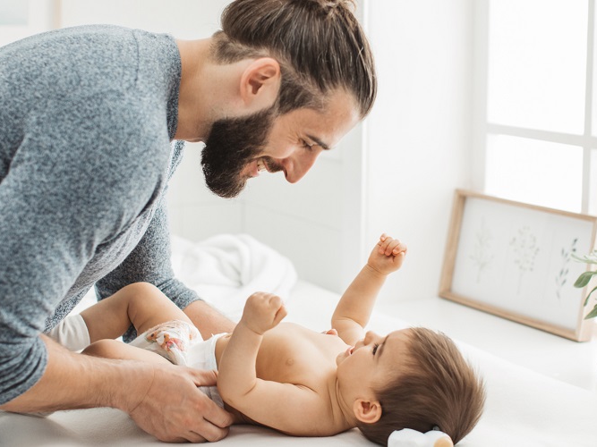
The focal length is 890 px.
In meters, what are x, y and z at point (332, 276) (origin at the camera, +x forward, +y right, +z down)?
(2.73, 0.10, 0.16)

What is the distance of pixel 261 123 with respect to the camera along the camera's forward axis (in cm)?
133

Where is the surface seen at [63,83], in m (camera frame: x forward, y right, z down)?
(1.15, -0.30, -0.18)

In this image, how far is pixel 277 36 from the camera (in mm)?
1310

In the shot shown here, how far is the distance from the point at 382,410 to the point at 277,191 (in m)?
1.72

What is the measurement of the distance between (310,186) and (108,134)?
171 cm

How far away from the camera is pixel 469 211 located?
259 centimetres

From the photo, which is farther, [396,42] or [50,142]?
[396,42]

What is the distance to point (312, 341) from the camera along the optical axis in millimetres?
1620

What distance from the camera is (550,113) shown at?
2418mm

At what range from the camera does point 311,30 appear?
1315 mm

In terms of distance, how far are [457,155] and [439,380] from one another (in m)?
1.36

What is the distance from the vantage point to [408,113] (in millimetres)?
2549

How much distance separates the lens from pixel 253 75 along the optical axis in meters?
1.28

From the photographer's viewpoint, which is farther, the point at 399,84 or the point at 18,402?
the point at 399,84

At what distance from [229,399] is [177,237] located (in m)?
1.65

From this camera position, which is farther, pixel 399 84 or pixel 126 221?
pixel 399 84

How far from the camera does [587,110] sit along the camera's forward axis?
2.22 meters

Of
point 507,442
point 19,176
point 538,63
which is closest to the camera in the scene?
point 19,176

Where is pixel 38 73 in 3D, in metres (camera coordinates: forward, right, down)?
(1.17, -0.34, -0.20)

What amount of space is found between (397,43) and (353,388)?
1327 mm

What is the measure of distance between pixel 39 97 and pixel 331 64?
422 mm

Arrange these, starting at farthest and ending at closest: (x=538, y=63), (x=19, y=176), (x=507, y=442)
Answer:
(x=538, y=63)
(x=507, y=442)
(x=19, y=176)
